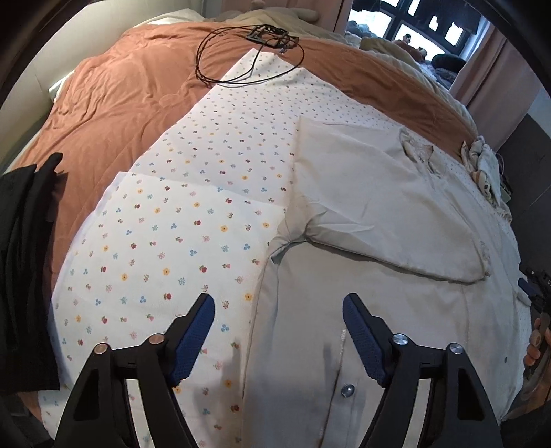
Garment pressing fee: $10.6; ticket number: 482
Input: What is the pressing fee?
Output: $10.6
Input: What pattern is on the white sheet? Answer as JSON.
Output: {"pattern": "small floral print"}
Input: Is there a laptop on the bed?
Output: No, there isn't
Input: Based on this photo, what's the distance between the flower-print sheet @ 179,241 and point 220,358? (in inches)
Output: 5.0 inches
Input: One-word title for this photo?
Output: Laundry
